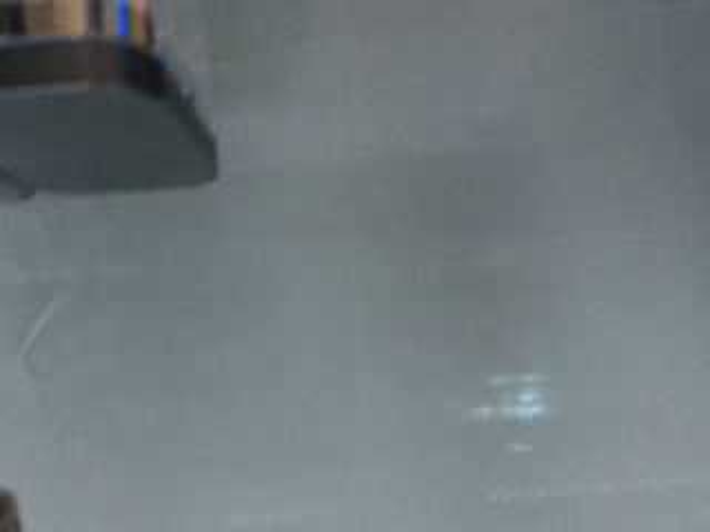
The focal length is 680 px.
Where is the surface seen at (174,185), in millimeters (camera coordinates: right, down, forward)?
(-82, -34, 291)

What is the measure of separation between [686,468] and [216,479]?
0.263 meters

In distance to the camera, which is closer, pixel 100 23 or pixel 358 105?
pixel 100 23

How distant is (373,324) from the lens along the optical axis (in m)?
0.390

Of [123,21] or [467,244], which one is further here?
[467,244]

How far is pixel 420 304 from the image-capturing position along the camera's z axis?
39.2cm

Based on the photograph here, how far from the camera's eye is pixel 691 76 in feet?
1.357

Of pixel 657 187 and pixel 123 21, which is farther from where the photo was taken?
pixel 657 187

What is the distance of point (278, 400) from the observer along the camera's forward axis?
15.14 inches

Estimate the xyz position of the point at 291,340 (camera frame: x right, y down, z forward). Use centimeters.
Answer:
(-4.3, 4.3, 38.9)

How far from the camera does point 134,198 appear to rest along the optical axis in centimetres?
39.6

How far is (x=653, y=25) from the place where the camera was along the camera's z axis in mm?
418

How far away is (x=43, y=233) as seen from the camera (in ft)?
1.278

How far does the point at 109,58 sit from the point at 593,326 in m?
0.300

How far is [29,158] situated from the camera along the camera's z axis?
24.2cm

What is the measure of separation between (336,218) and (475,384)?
125 mm

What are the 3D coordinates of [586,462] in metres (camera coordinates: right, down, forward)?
(0.124, 0.111, 0.383)

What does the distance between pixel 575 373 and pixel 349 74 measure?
0.221 m

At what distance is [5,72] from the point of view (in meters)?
0.190

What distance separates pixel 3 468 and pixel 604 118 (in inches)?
15.68

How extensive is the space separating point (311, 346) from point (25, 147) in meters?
0.199
